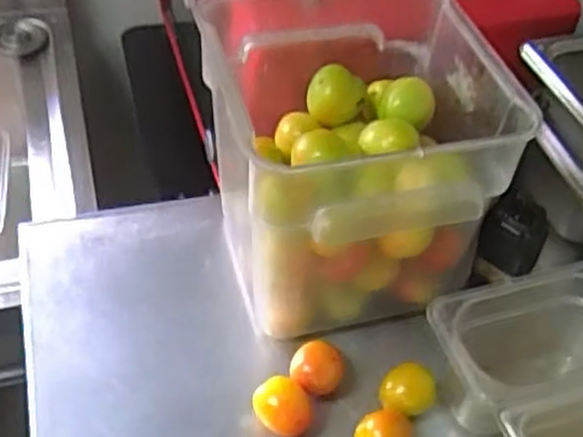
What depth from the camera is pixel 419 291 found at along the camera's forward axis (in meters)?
0.663

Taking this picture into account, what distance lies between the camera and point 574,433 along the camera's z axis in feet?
1.966

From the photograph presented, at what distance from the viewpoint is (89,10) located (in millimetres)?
1316

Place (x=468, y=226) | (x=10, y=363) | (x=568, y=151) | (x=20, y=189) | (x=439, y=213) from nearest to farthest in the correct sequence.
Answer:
(x=439, y=213) < (x=468, y=226) < (x=568, y=151) < (x=10, y=363) < (x=20, y=189)

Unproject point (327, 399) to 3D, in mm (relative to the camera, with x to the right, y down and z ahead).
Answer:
(30, 152, 636)

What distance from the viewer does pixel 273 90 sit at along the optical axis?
0.723 m

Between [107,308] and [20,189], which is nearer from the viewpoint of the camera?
[107,308]

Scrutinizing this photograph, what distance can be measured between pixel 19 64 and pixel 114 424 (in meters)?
0.724

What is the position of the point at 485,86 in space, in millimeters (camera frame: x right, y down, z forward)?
(152, -104, 590)

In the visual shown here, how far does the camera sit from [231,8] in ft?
2.088

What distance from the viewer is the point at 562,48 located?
74.1cm

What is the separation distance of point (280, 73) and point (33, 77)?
24.00 inches

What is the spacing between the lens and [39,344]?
63.9cm

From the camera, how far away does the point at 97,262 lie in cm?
71.5

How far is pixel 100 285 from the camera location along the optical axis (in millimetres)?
692

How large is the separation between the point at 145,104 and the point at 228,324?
84.9cm

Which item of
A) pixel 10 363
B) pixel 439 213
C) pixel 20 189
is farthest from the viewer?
pixel 20 189

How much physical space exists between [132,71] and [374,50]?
31.85 inches

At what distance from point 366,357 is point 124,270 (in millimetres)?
237

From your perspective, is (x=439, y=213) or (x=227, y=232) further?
(x=227, y=232)

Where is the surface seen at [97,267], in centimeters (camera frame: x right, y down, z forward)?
(-17.9, 4.5, 70.9)

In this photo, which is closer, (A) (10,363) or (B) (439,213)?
(B) (439,213)

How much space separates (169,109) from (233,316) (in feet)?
2.683
